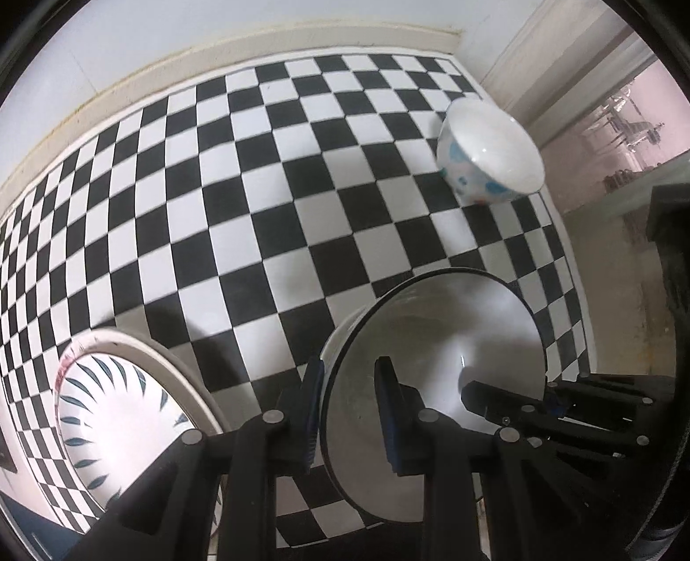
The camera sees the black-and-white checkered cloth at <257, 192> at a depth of 8.2 inches.
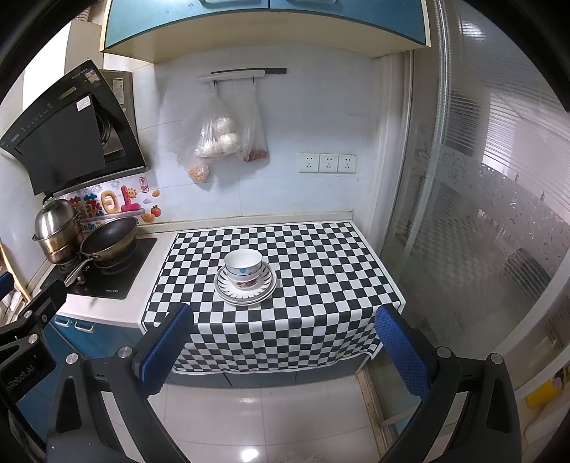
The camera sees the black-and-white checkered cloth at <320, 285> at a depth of 27.1 inches.
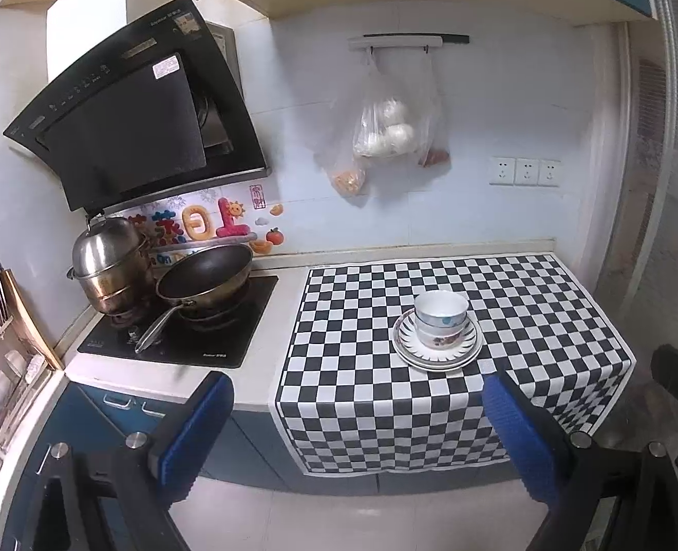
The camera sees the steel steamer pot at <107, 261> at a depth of 29.6 inches.
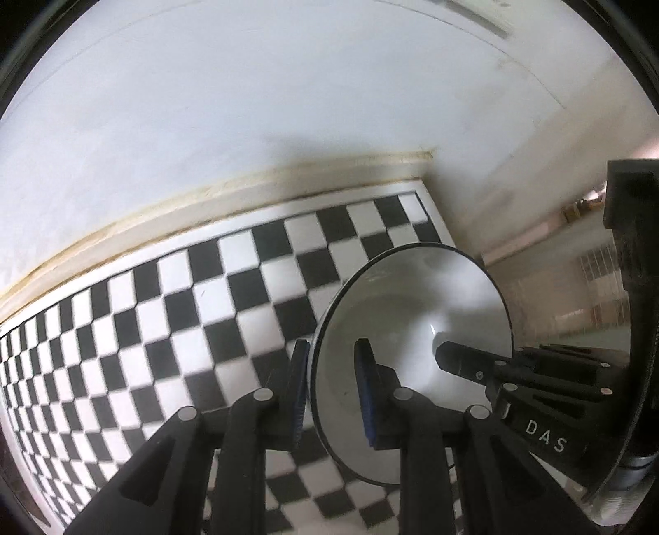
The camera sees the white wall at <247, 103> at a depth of 5.9 inches.
